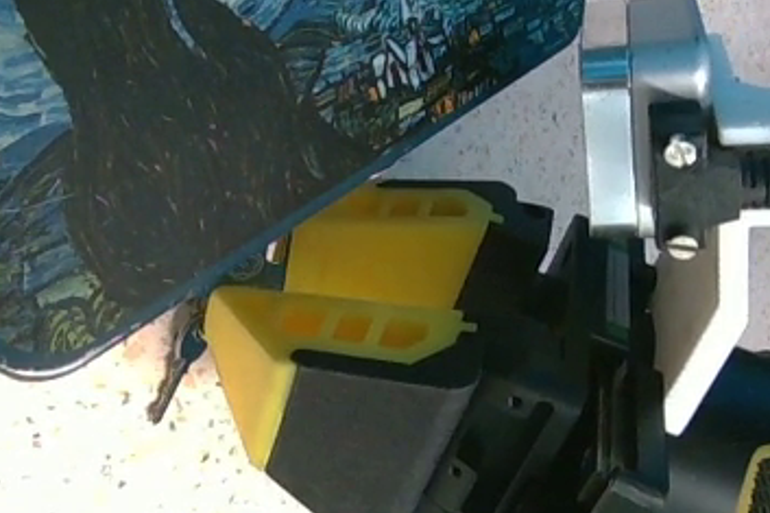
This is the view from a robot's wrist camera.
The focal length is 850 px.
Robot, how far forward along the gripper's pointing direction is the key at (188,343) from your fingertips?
109 millimeters
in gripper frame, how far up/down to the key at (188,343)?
down by 67 millimeters
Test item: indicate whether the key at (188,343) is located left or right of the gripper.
left
